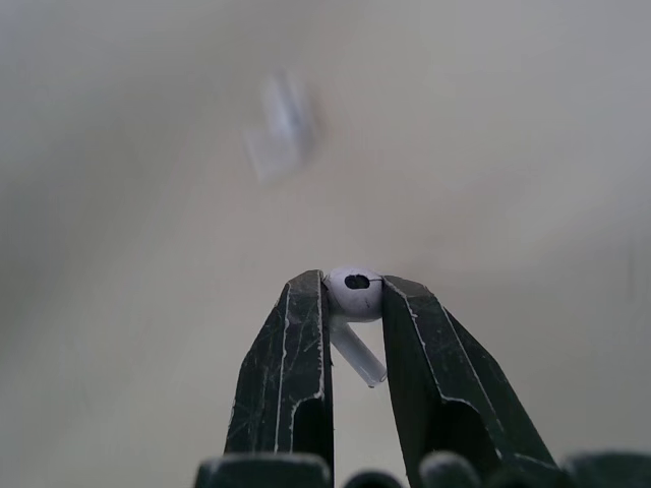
nearer of point x=252, y=357 and the white earbud at x=353, y=305: Point x=252, y=357
nearer of point x=314, y=276 and point x=286, y=327: Point x=286, y=327
nearer of point x=447, y=370 and point x=359, y=285: Point x=447, y=370
nearer of point x=310, y=160 and point x=478, y=374: Point x=478, y=374
real distance point x=286, y=327 to the white earbud at x=353, y=305: 2.7 cm
